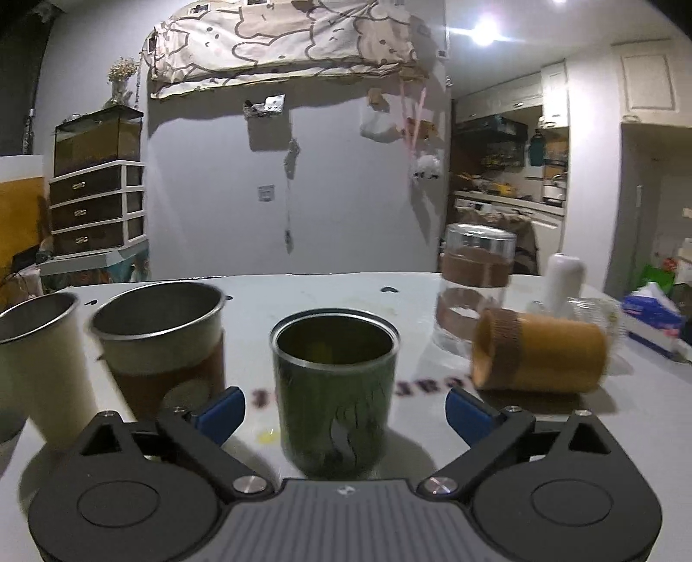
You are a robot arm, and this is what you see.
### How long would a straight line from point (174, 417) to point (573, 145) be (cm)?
221.6

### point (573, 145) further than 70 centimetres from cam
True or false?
true

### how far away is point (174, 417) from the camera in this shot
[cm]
8.6

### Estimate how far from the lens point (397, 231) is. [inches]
45.6

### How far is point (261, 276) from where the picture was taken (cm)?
55.8

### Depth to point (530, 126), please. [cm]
221.2

